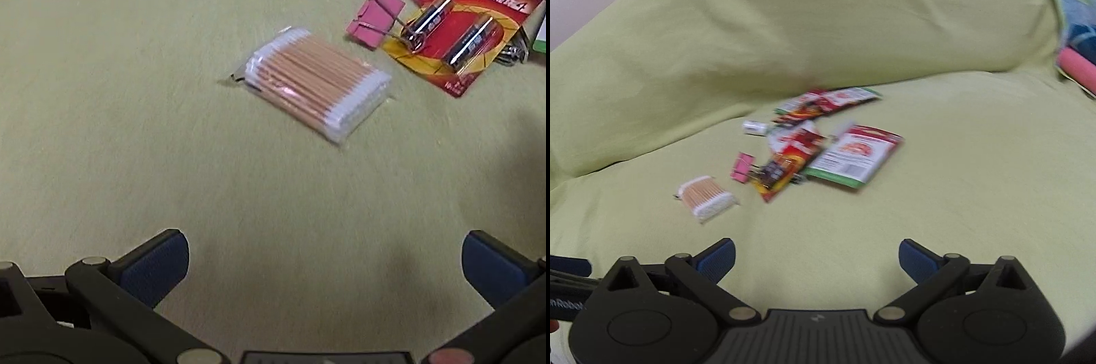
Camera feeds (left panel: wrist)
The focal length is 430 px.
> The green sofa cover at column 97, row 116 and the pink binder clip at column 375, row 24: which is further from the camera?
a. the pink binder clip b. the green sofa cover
a
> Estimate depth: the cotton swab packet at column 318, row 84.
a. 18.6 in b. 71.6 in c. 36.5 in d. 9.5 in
d
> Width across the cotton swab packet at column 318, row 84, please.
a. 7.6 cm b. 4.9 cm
a
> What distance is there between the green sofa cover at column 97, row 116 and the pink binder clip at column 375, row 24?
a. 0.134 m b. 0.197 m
b
